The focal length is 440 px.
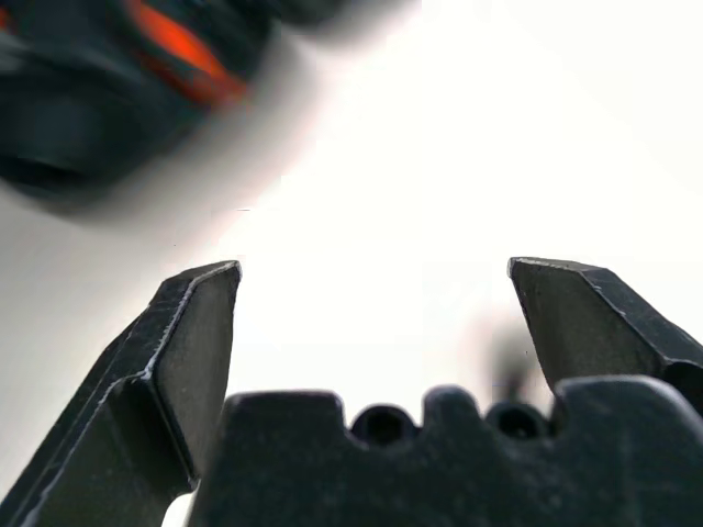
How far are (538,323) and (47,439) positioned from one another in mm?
87

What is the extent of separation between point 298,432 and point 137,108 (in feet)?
0.56

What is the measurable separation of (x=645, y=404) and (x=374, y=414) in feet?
0.11

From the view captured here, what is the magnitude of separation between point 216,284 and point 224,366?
1.6 cm

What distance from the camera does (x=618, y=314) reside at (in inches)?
2.58

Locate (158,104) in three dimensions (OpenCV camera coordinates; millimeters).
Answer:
(-78, -67, 181)

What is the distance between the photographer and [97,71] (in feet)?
0.57

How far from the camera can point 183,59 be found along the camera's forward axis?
18.4 centimetres

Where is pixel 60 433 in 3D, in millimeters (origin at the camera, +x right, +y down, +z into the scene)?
(-35, 21, 52)

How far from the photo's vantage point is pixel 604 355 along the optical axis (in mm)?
69

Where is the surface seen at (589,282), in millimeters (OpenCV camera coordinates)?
(41, 3, 73)

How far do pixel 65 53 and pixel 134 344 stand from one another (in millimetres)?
166

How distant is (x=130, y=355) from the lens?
0.06 meters

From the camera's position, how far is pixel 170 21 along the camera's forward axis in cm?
18.5

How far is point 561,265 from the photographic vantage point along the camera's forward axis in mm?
84

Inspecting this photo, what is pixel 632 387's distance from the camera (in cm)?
5.1

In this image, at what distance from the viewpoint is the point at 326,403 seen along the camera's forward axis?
55 mm

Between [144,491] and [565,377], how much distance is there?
2.87 inches
